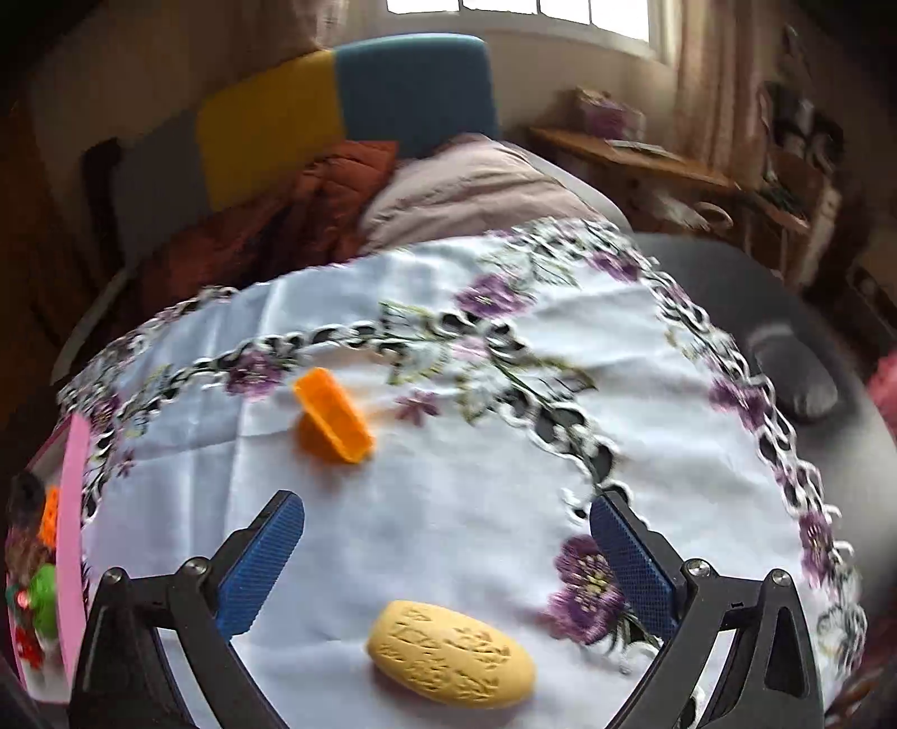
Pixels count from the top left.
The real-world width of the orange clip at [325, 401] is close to 1 inch.
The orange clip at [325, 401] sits 8 inches from the camera.
